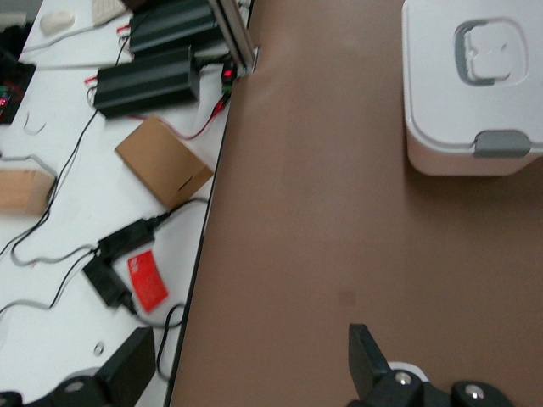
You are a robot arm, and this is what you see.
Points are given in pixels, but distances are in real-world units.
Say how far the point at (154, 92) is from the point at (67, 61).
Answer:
Close to 40.4 cm.
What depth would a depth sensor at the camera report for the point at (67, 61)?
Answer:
90.2 cm.
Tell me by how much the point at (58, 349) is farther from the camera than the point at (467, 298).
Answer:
I'd say 11.0 cm.
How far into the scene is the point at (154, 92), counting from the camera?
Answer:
70.5 cm or so.
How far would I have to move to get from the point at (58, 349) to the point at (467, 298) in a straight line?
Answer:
Somewhere around 74.7 cm.
